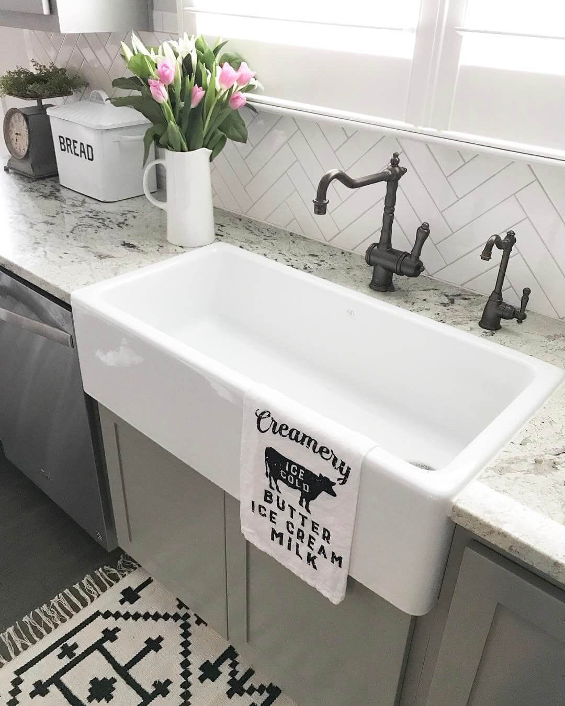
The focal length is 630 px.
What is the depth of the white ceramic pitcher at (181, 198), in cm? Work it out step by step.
Edge pixels: (179, 151), (179, 247)
Actual span ≈ 24.7 cm
Span in pixels = 247 − 151 = 96 px
Depth = focal length × actual span / span in pixels = 630 × 24.7 / 96 = 162.1 cm
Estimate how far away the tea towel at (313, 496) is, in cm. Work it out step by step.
Edge pixels: (251, 389), (339, 603)
Actual span ≈ 37.7 cm
Span in pixels = √((339 − 251)² + (603 − 389)²) = 231 px
Depth = focal length × actual span / span in pixels = 630 × 37.7 / 231 = 102.8 cm
